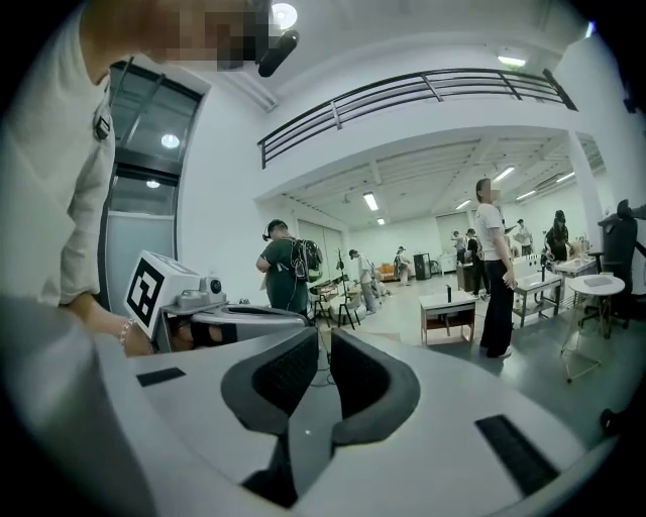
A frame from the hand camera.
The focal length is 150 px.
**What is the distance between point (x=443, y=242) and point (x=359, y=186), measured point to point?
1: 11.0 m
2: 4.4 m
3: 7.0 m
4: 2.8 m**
2: 4.4 m

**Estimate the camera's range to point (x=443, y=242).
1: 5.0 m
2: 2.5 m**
1: 5.0 m

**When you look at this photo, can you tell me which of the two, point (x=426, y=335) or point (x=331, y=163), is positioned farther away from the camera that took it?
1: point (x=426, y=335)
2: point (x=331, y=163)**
2: point (x=331, y=163)

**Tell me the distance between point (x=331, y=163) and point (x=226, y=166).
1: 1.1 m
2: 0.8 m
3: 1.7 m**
3: 1.7 m

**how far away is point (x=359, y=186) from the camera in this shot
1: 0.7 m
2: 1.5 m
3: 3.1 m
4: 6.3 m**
3: 3.1 m

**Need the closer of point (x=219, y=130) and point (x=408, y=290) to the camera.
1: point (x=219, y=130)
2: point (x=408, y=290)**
1: point (x=219, y=130)

